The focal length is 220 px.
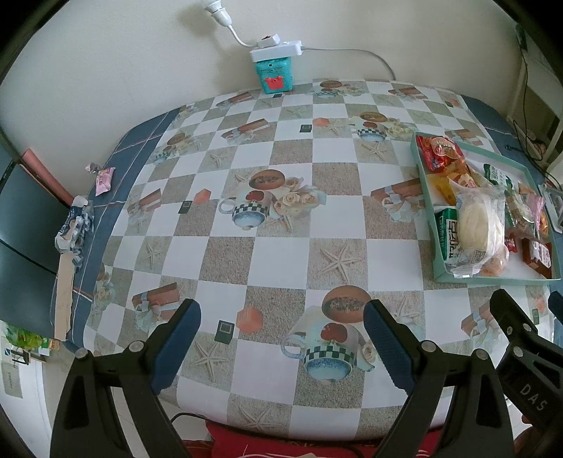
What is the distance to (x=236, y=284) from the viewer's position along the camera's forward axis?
9.51 inches

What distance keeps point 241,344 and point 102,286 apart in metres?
0.289

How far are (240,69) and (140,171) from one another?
0.361m

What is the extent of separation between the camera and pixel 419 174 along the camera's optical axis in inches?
9.59

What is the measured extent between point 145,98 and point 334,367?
821 mm

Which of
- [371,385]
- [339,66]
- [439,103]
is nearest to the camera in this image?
[371,385]

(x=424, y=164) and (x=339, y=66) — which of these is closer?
(x=424, y=164)

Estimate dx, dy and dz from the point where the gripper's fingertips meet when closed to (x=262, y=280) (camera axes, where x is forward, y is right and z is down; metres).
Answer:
(0.107, -0.020, 0.008)

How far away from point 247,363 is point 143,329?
0.523ft

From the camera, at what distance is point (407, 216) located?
23.5 cm

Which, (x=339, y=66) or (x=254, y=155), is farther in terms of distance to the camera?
(x=339, y=66)

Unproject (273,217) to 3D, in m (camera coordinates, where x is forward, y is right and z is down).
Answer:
(0.271, -0.009, -0.032)

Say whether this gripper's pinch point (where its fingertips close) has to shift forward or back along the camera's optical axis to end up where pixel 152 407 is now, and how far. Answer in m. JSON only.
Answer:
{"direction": "back", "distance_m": 0.090}

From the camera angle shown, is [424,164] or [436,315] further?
[424,164]

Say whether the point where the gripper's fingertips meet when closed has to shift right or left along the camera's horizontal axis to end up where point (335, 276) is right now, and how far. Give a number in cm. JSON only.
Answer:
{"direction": "right", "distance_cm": 5.8}

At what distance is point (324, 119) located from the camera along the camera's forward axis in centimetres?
34.3

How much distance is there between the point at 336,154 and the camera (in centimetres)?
29.9

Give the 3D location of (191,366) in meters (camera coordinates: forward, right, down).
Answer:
(0.203, -0.101, 0.141)

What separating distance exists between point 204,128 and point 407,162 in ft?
1.352

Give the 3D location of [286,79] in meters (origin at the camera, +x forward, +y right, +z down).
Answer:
(0.394, 0.014, -0.373)

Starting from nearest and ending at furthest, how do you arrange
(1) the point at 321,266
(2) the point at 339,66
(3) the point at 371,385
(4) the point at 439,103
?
1. (3) the point at 371,385
2. (1) the point at 321,266
3. (4) the point at 439,103
4. (2) the point at 339,66

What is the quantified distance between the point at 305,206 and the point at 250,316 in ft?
0.481

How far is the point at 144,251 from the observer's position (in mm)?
294

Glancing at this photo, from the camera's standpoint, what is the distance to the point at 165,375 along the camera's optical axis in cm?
6.4

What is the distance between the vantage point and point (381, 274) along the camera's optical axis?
0.699 feet

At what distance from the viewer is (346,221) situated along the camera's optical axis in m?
0.249

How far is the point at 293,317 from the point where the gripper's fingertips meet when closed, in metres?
0.094
